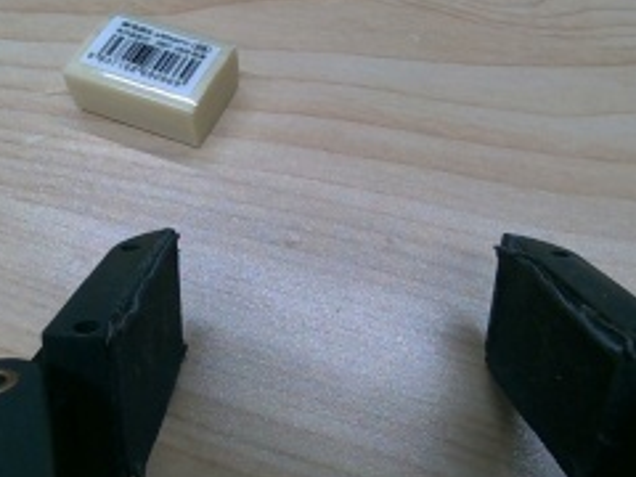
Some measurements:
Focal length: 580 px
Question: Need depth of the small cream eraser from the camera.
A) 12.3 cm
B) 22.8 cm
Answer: A

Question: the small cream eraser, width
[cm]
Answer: 2.3 cm

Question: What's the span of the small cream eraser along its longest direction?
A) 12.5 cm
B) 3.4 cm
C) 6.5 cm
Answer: B

